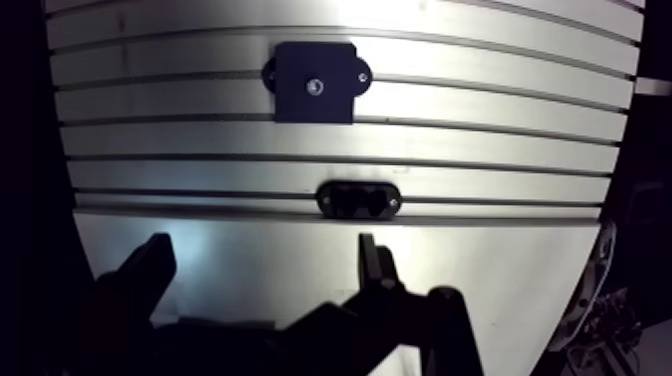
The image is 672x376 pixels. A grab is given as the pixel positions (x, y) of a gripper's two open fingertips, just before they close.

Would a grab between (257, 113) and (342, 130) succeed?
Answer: No

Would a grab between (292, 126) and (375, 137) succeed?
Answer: No

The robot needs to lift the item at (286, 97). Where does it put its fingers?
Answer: [[269, 78], [361, 81]]

